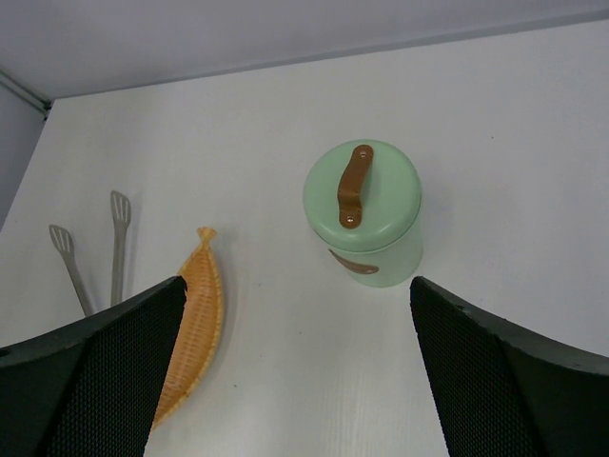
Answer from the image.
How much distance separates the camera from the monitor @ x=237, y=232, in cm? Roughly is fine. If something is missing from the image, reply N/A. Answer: N/A
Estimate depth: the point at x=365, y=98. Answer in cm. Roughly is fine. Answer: The camera is 57 cm from the point at x=365, y=98.
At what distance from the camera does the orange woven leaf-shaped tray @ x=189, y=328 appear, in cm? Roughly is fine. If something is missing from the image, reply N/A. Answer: Somewhere near 52 cm.
